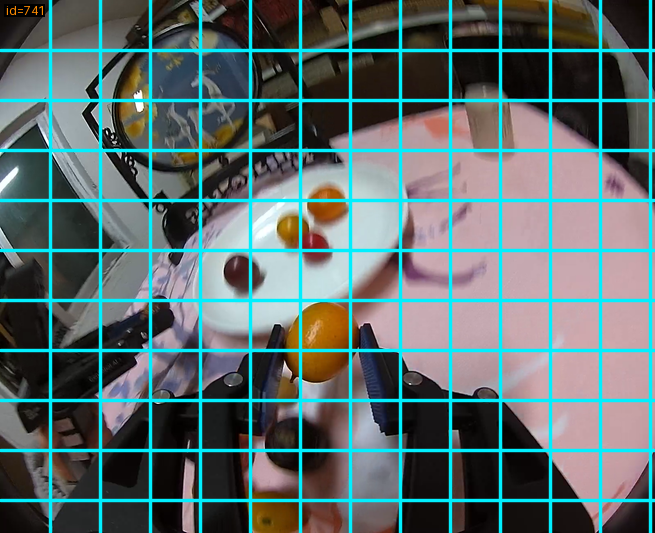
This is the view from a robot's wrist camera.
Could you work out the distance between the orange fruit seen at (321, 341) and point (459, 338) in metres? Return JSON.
{"value_m": 0.097}
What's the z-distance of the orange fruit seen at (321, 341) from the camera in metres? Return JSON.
{"value_m": 0.110}
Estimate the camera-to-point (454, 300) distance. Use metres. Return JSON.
{"value_m": 0.164}
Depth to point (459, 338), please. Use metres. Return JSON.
{"value_m": 0.144}
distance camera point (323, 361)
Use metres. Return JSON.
{"value_m": 0.108}
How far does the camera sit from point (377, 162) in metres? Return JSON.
{"value_m": 0.367}
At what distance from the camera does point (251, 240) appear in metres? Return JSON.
{"value_m": 0.343}
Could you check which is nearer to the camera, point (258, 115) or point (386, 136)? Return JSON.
{"value": "point (386, 136)"}
